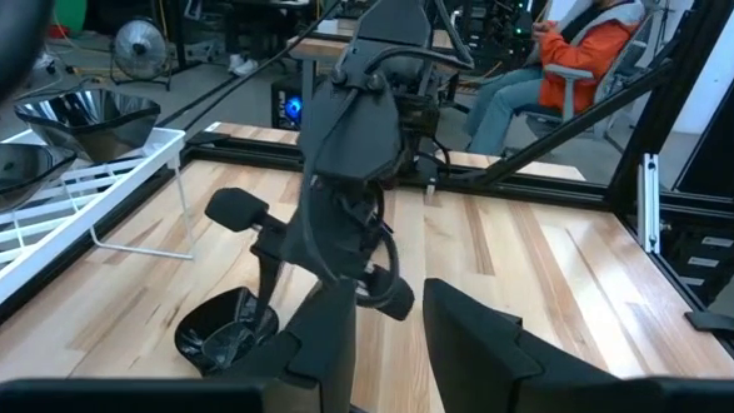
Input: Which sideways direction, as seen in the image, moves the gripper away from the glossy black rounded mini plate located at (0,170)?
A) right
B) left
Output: A
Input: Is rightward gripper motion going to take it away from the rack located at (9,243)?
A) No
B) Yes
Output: B
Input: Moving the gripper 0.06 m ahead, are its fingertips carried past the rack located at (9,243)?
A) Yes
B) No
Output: B
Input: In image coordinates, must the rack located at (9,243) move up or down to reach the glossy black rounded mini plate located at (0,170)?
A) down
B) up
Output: B
